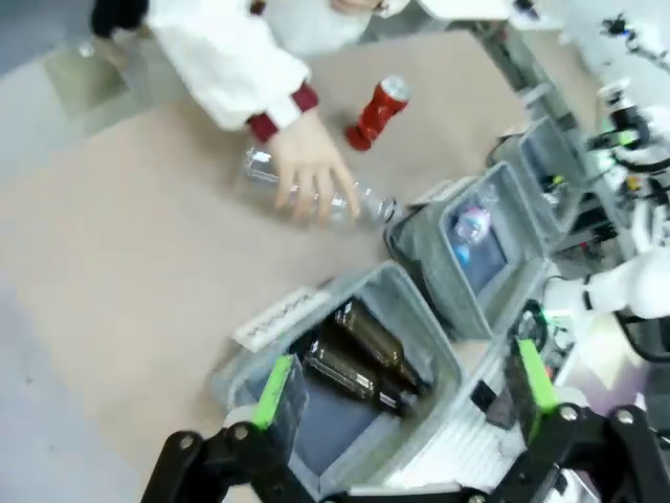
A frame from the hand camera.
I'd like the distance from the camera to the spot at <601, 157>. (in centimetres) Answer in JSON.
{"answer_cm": 151.8}
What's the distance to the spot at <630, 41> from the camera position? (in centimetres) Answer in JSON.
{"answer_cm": 117.0}
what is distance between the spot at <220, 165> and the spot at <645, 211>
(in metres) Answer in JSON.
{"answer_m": 2.281}
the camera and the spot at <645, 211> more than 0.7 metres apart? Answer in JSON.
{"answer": true}
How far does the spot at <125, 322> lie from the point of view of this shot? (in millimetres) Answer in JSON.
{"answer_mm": 386}
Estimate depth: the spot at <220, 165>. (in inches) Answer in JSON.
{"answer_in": 19.1}
